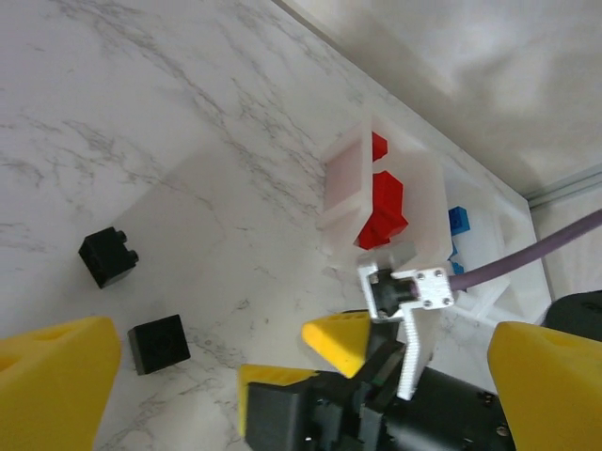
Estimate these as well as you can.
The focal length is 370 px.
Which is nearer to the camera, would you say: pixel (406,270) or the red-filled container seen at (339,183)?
I'd say pixel (406,270).
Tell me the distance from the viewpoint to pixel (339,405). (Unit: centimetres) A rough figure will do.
Estimated at 18 cm.
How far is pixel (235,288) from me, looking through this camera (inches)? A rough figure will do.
I'd say 13 in.
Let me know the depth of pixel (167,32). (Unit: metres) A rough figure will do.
Around 0.38 m.
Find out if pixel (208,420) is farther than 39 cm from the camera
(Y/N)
N
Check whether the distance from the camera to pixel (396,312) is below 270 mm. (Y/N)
Y
